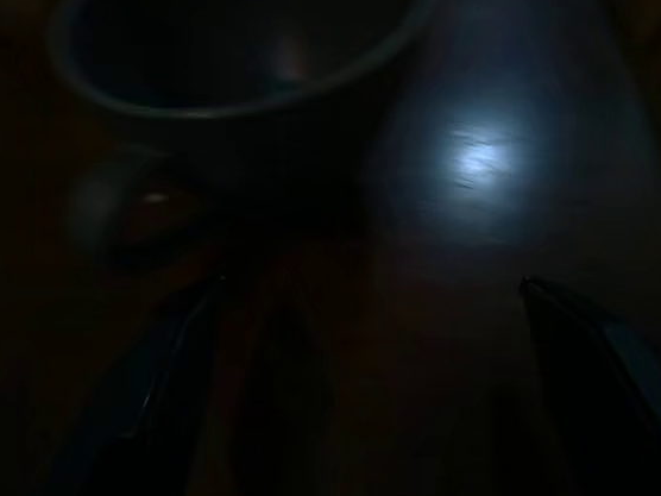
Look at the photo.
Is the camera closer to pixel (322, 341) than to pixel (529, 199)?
yes
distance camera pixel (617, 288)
13.4 cm
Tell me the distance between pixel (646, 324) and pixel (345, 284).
7.9 cm
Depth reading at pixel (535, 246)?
14.1 cm
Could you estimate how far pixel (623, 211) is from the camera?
14.7 cm
